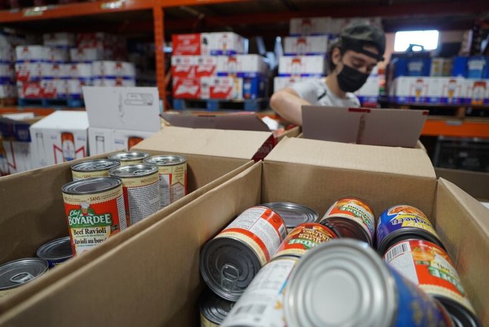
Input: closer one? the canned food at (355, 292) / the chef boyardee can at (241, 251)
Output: the canned food
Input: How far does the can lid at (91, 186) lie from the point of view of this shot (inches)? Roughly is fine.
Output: about 18in
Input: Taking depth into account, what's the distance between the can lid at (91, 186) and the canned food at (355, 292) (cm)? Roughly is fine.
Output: about 32cm
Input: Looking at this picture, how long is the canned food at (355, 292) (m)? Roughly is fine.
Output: about 0.11m
